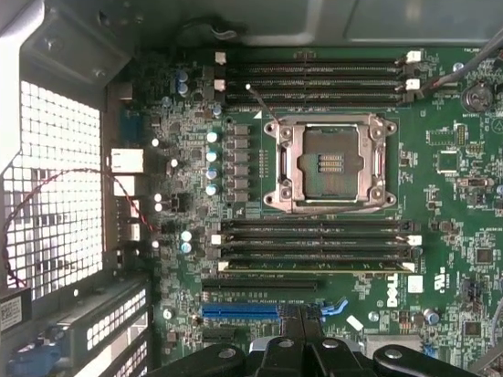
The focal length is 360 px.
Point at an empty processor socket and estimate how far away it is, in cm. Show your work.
Location: (330, 163)
Edges: (277, 164), (385, 162)
Size in pixels = √((385 − 277)² + (164 − 162)²) = 108 px
Actual size ≈ 8.4 cm
Distance from the camera = focal length × actual size ÷ size in pixels = 360 × 8.4 ÷ 108 = 28.0 cm
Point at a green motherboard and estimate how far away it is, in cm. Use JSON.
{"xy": [443, 210], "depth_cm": 28.4}
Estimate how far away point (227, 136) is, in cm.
28.6
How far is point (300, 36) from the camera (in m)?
0.27
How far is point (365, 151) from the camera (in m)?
0.28
